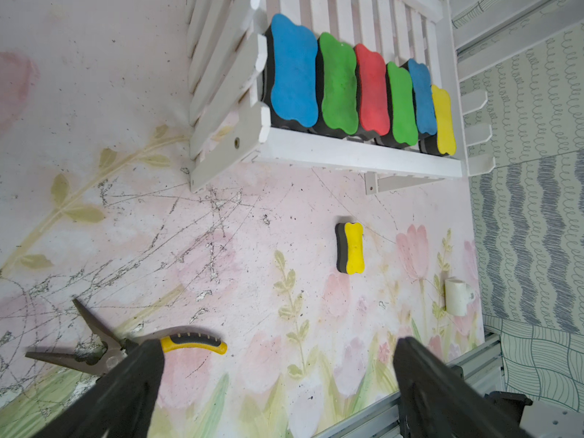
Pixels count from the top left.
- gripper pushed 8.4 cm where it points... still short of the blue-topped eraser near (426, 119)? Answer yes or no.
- yes
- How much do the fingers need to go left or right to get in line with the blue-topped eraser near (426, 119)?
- 0.148 m right
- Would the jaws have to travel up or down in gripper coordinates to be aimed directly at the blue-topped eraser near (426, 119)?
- up
